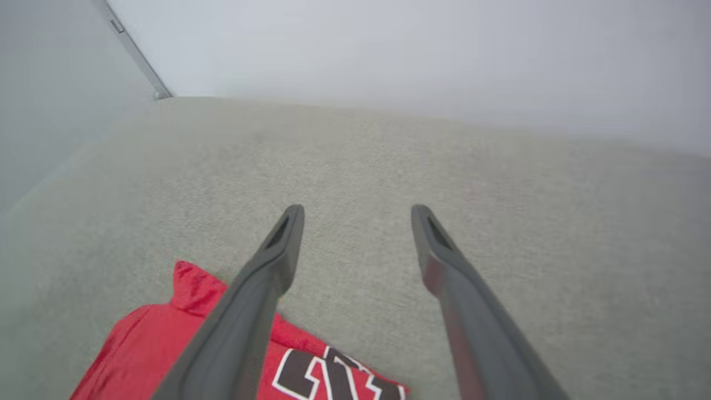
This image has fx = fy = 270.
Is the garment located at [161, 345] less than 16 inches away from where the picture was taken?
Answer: Yes
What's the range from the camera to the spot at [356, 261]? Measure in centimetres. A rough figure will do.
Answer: 24 centimetres
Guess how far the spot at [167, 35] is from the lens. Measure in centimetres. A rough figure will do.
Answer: 71 centimetres
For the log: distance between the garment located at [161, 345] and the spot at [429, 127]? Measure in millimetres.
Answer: 370 millimetres
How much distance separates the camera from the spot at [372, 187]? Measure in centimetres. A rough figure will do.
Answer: 30 centimetres
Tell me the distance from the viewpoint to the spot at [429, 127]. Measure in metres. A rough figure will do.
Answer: 0.37 metres
